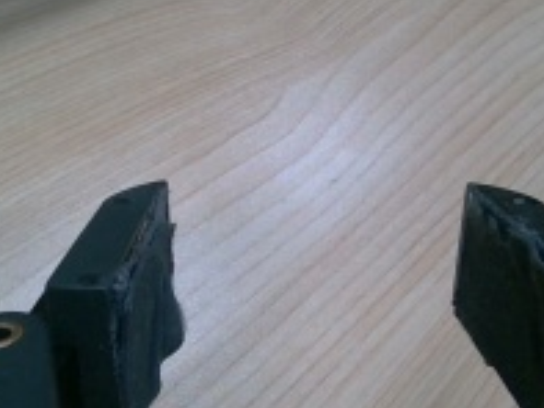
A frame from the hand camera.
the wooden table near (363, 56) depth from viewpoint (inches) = 9
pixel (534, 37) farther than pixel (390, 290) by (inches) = 3
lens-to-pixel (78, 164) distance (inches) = 7
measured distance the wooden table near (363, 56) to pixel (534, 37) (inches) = 3
